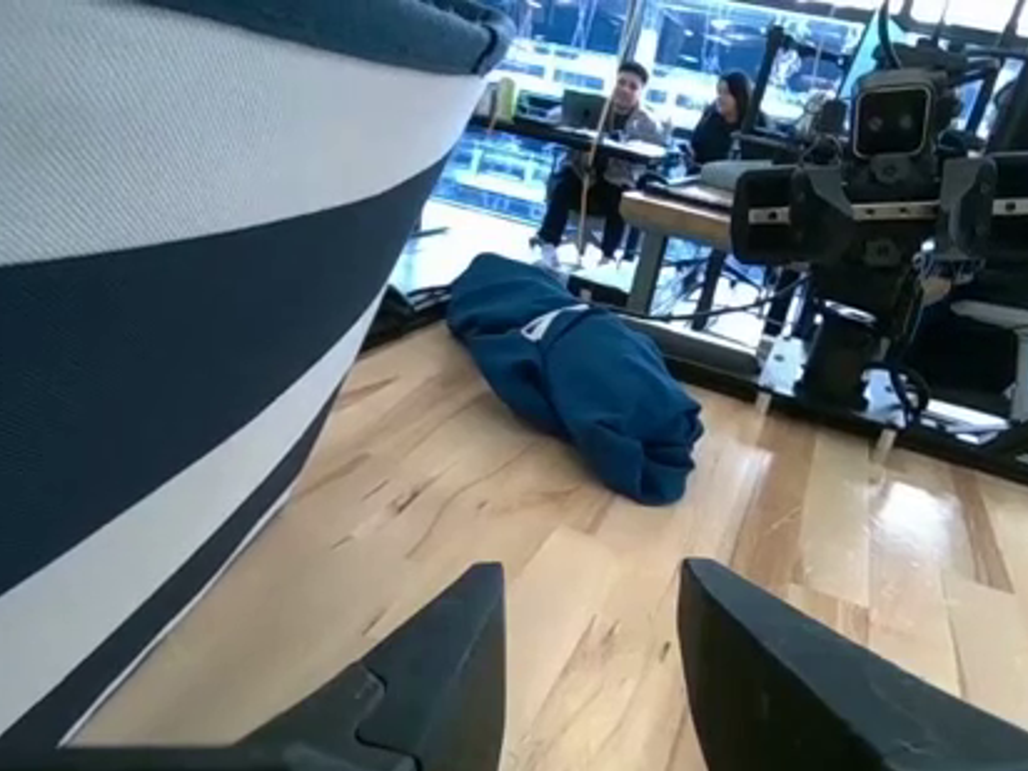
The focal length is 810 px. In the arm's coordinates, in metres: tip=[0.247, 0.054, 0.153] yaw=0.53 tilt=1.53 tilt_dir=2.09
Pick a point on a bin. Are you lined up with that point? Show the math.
Bin: at (21, 298)
Where the gripper would land if lowered straight down: below the image
Gap right in the image: about -0.074 m
Gap up in the image: about -0.003 m
Image right, in the arm's axes = (cos(yaw), sin(yaw)) = (cos(0.53), sin(0.53)) = (0.863, 0.506)
Image up, in the arm's axes = (-sin(yaw), cos(yaw)) = (-0.506, 0.863)
Move = gap right * image right + gap up * image up = -0.074 * (0.863, 0.506) + (-0.003) * (-0.506, 0.863) = (-0.062, -0.040) m
New position = tip + move = (0.247, 0.054) + (-0.062, -0.040) = (0.185, 0.014) m
Distance to move = sqrt((-0.062)^2 + (-0.040)^2) = 0.074 m
Lined up (within 0.02 m)? 0.074 >= 0.02, so no
